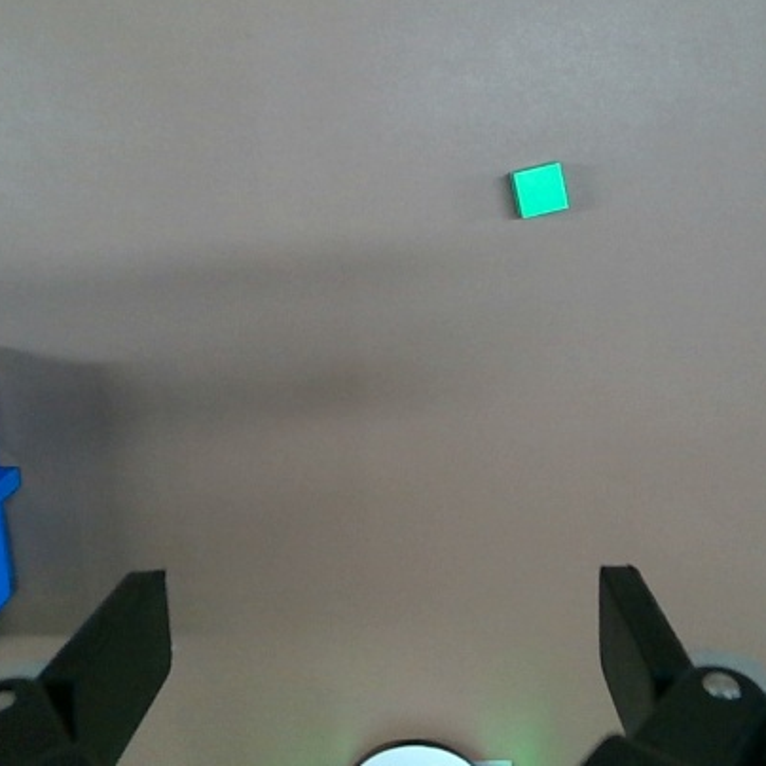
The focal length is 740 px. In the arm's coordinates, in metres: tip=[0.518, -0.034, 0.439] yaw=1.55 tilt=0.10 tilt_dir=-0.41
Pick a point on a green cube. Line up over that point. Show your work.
Green cube: at (539, 188)
Where the gripper would land: (434, 275)
Offset right in the image: about 0.081 m
Offset up in the image: about 0.070 m
Image right, in the arm's axes = (cos(yaw), sin(yaw)) = (cos(1.55), sin(1.55)) = (0.021, 1.000)
Image up, in the arm's axes = (-sin(yaw), cos(yaw)) = (-1.000, 0.021)
Move = offset right * image right + offset up * image up = 0.081 * (0.021, 1.000) + 0.070 * (-1.000, 0.021) = (-0.068, 0.082) m
Goal = tip + move = (0.518, -0.034) + (-0.068, 0.082) = (0.450, 0.048) m
Distance to move = sqrt((-0.068)^2 + 0.082^2) = 0.107 m
Lined up before the move (within 0.02 m)? 0.107 >= 0.02, so no
